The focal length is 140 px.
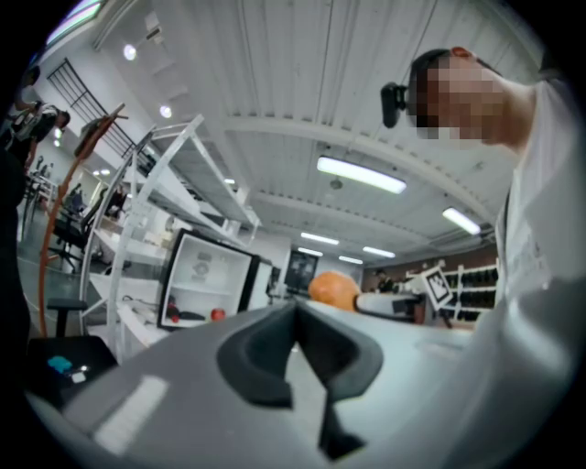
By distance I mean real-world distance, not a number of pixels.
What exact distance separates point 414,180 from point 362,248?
3.380 metres

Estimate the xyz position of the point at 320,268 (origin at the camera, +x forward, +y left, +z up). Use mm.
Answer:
(5584, -1064, -1445)

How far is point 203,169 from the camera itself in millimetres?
1051

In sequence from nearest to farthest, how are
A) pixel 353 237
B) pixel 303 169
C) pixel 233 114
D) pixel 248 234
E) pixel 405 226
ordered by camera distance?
pixel 233 114, pixel 303 169, pixel 405 226, pixel 353 237, pixel 248 234

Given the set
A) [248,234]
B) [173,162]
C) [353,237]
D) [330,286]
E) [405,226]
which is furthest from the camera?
[248,234]

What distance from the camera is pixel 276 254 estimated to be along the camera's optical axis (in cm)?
533.6

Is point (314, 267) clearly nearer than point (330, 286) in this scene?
No

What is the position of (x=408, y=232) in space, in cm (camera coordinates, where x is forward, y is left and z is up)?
(311.2, -309.2, 5.2)

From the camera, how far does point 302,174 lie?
2341mm

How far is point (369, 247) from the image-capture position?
172.82 inches

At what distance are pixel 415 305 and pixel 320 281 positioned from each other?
16.0 cm

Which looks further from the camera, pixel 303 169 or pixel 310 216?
pixel 310 216

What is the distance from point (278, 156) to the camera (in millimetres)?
2036

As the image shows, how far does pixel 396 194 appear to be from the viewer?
2.113 metres

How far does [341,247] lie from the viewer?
5.092m

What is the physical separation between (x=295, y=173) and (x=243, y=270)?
208.7 cm

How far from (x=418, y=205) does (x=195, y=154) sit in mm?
3459

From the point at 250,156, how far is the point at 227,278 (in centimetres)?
213.4

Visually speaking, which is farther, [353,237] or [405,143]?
[353,237]

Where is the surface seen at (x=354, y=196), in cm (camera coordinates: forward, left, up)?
(254.6, -119.1, 74.4)

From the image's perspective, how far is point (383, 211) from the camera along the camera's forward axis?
106.73 inches

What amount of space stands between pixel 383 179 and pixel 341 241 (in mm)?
3259

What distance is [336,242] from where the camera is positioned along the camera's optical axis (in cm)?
439.9
